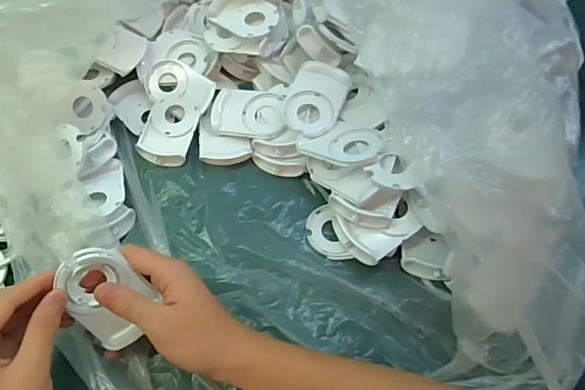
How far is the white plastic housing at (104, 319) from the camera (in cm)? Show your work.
Edge pixels: (66, 260), (140, 338)
True size ≈ 8.4 cm
Size in pixels = sqrt((140 - 66)^2 + (338 - 260)^2) = 108 px
Focal length ≈ 410 px
Distance = focal length * true size / size in pixels = 410 * 8.4 / 108 = 31.9 cm
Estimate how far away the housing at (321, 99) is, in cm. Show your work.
Edge pixels: (328, 65), (298, 133)
True size ≈ 7.8 cm
Size in pixels = sqrt((328 - 298)^2 + (133 - 65)^2) = 74 px
Distance = focal length * true size / size in pixels = 410 * 7.8 / 74 = 43.2 cm
